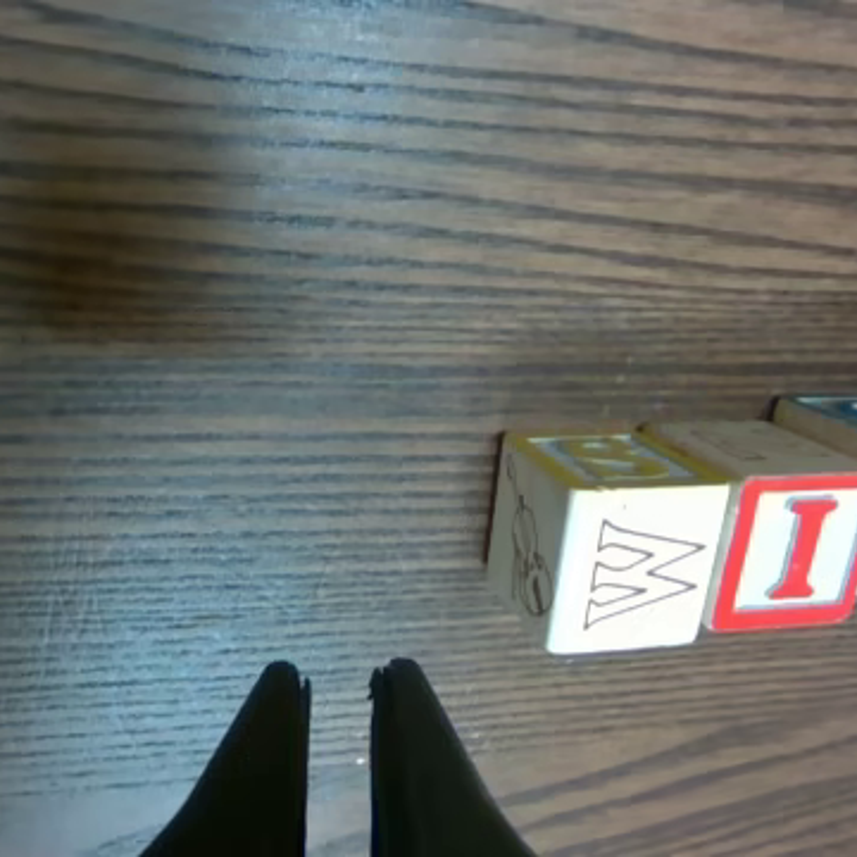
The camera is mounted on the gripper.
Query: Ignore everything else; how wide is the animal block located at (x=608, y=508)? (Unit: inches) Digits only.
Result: 1.5
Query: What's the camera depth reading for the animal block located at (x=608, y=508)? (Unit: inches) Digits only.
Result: 4.9
